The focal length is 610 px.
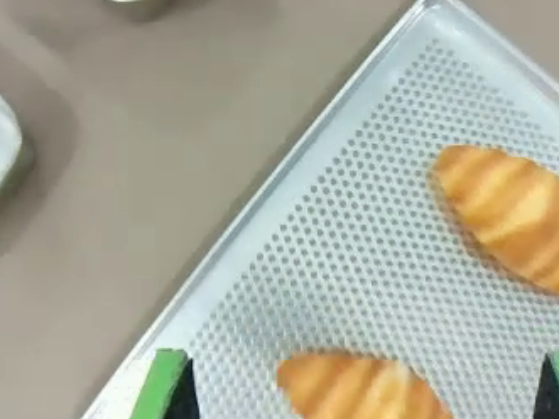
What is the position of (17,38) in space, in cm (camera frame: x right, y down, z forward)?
(-19.2, -11.9, 40.4)

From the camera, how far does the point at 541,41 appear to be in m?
0.416

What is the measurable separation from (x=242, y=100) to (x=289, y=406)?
205mm

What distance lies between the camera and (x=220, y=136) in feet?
1.325

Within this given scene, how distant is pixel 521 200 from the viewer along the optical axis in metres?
0.359

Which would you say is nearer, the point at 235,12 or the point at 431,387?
the point at 431,387

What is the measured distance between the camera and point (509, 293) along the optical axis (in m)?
0.402

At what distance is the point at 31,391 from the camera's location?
39.0cm

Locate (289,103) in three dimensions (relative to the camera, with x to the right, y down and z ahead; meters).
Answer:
(0.006, -0.070, 0.406)

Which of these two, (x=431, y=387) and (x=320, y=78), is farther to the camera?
(x=320, y=78)

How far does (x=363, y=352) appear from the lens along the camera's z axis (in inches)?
15.59

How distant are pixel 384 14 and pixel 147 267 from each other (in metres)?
0.238

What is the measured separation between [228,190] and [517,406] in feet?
0.822

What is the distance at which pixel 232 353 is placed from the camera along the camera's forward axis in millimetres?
394

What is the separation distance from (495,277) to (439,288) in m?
0.041

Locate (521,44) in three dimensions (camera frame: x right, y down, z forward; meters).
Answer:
(0.176, -0.122, 0.415)

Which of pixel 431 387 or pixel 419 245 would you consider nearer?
pixel 431 387

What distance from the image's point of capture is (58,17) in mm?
406

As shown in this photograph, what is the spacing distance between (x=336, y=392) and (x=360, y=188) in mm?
134

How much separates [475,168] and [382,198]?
0.216 ft

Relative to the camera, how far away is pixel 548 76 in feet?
1.319
